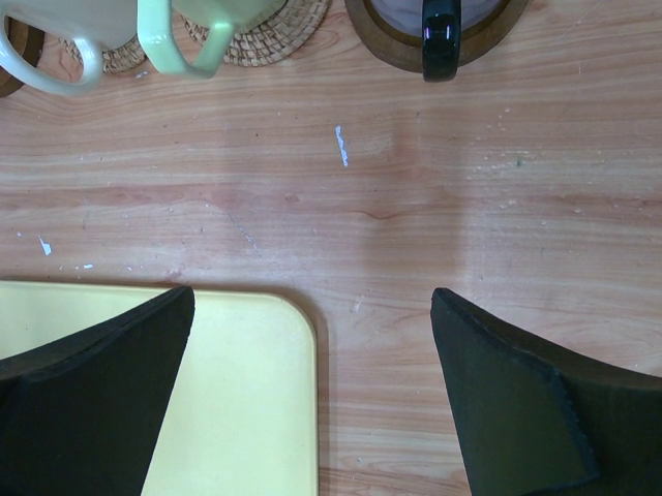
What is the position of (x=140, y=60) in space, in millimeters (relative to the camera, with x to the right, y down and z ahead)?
(-131, -129, 279)

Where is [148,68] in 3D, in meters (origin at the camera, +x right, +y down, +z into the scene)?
(-0.128, -0.126, 0.284)

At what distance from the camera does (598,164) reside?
0.23 metres

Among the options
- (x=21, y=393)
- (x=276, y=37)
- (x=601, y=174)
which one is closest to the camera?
(x=21, y=393)

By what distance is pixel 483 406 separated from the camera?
0.10m

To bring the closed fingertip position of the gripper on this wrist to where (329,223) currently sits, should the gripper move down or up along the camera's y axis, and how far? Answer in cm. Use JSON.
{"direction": "up", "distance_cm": 3.4}

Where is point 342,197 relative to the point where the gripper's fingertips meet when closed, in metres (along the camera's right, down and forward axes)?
(0.016, -0.050, 0.113)

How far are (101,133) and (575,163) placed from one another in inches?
12.64

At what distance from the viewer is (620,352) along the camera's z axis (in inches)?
9.23

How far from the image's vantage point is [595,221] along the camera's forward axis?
0.756ft

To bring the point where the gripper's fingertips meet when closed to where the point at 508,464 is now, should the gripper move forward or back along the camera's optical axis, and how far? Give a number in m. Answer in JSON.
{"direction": "back", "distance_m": 0.061}

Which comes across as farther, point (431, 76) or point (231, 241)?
point (231, 241)

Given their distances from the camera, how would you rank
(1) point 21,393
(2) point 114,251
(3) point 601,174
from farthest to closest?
(2) point 114,251
(3) point 601,174
(1) point 21,393

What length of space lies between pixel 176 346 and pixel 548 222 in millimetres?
213

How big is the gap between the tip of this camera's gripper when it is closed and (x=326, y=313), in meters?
0.13

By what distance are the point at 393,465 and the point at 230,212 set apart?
0.21 meters

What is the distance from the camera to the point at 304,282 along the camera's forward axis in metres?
0.27

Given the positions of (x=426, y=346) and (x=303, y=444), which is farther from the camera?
(x=303, y=444)

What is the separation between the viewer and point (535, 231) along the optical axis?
238 mm

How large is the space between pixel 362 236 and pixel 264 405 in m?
0.14

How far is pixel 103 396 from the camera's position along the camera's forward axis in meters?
0.09

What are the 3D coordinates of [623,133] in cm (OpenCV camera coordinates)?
(16.5, -6.3, 22.3)

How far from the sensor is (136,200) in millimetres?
297

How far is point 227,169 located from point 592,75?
0.23 m

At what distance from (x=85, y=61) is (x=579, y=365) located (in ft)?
1.03

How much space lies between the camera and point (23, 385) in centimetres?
6.7
